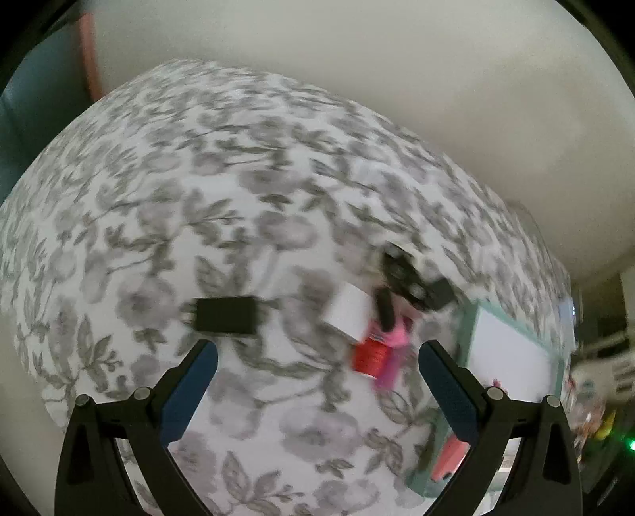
Could you check which is nearer to the camera, the white box or the small black block? Return JSON. -> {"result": "small black block"}
Could you check which is nearer to the camera, the desk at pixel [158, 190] or the black watch at pixel [412, 284]? Return JSON. -> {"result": "black watch"}
Could you check which is nearer to the camera, the pink watch at pixel [397, 337] or the mint-rimmed tray? Return JSON. -> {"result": "pink watch"}
To pick up the white box, how wide is it across, in mm? Return JSON. -> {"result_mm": 40}
What is the depth value of the red spool, in mm? Return JSON. -> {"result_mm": 205}
